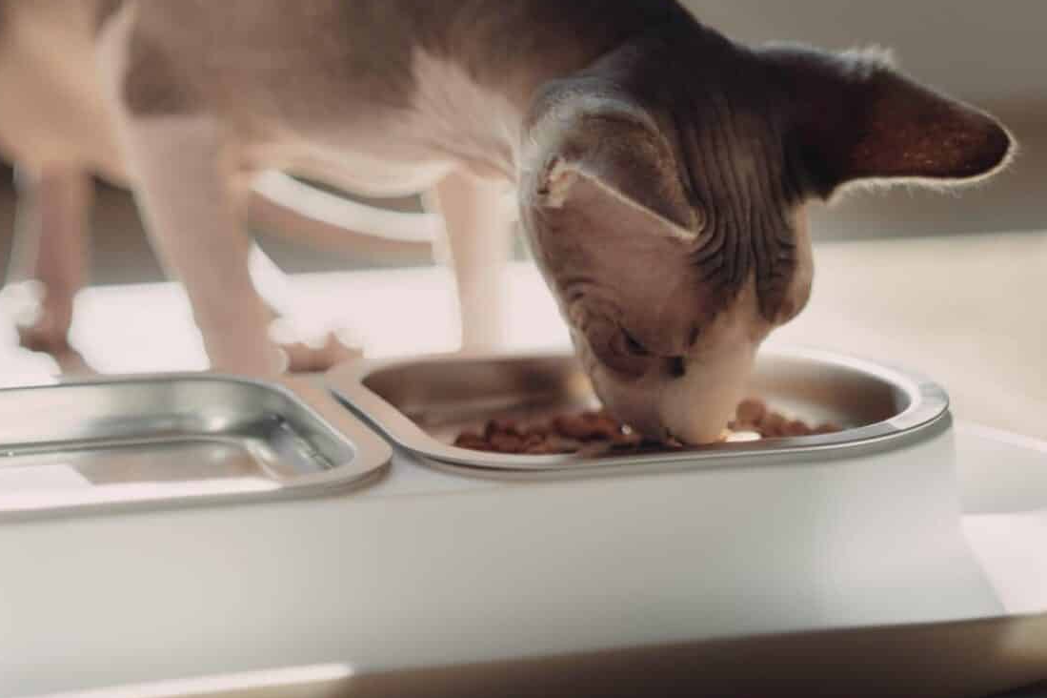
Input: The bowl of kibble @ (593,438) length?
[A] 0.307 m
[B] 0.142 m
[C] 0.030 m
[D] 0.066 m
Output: [B]
